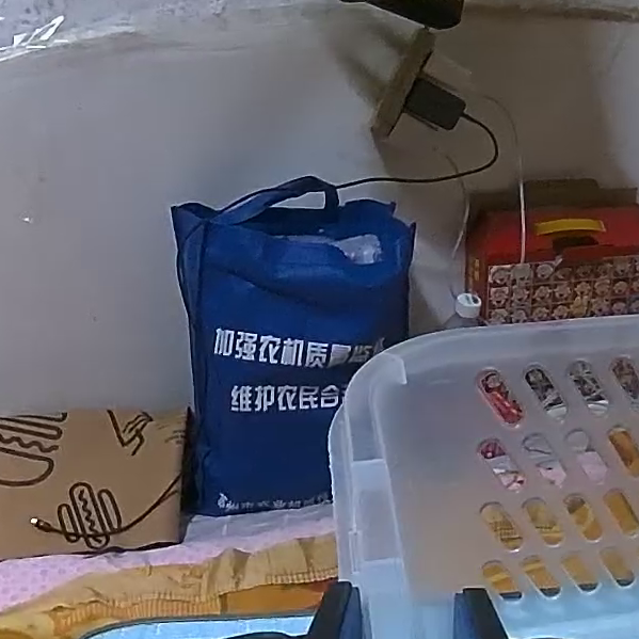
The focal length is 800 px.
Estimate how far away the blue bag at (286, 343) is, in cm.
85.6
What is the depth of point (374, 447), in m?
0.227
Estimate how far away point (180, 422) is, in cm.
90.3
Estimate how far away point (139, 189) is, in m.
0.811
